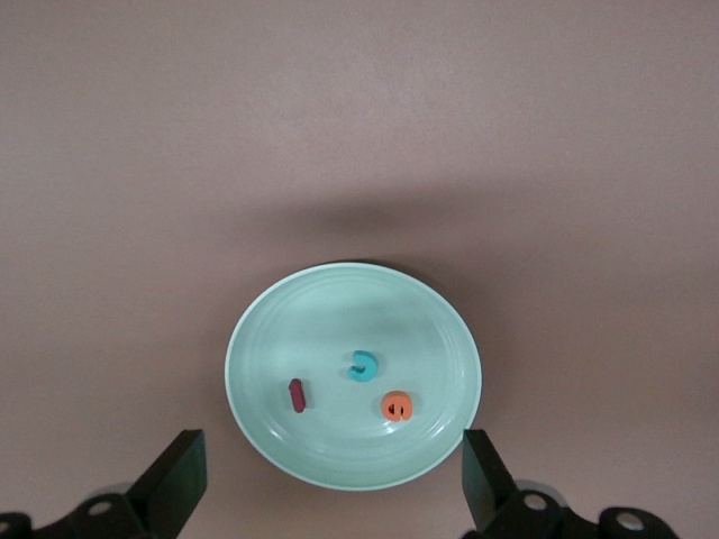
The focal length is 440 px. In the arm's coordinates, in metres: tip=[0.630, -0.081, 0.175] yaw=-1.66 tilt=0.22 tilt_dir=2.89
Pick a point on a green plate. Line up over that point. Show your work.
Green plate: pixel (328, 311)
Spot straight below the gripper: (357, 287)
Gap right in the image ~ -0.023 m
Gap up in the image ~ -0.020 m
Image right, in the arm's axes = (cos(yaw), sin(yaw)) = (cos(-1.66), sin(-1.66)) = (-0.089, -0.996)
Image up, in the arm's axes = (-sin(yaw), cos(yaw)) = (0.996, -0.089)
Move = gap right * image right + gap up * image up = -0.023 * (-0.089, -0.996) + (-0.020) * (0.996, -0.089) = (-0.018, 0.025) m
New position = tip + move = (0.630, -0.081) + (-0.018, 0.025) = (0.612, -0.056) m
Distance to move = sqrt((-0.018)**2 + 0.025**2) = 0.031 m
Lined up before moving (within 0.02 m)? 0.031 >= 0.02, so no
